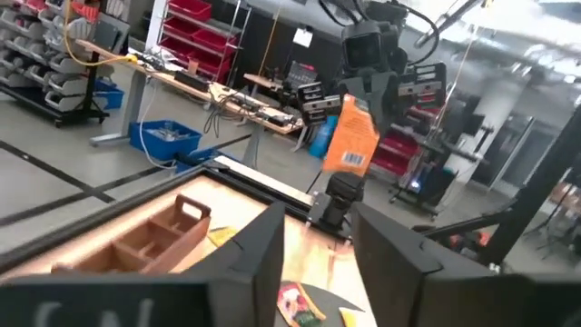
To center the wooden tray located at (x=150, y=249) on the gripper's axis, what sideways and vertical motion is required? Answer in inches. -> Left 9.4 in; down 9.0 in.
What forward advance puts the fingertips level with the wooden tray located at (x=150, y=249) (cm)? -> 29.5 cm.
